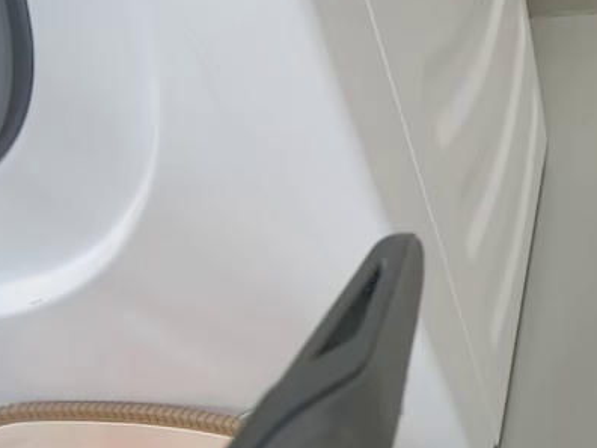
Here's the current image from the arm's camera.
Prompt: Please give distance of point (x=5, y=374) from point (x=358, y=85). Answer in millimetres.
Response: A straight line from point (x=5, y=374) to point (x=358, y=85) would be 348 millimetres long.

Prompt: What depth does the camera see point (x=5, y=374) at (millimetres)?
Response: The depth of point (x=5, y=374) is 562 millimetres.

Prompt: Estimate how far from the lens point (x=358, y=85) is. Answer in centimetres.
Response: Point (x=358, y=85) lies at roughly 32.9 centimetres from the camera.

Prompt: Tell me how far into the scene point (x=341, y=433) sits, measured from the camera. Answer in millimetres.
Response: From the viewpoint of this photo, point (x=341, y=433) is 80 millimetres away.

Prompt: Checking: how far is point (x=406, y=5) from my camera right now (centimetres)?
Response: Point (x=406, y=5) lies at roughly 38.2 centimetres from the camera.

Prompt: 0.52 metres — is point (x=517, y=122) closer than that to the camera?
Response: nope

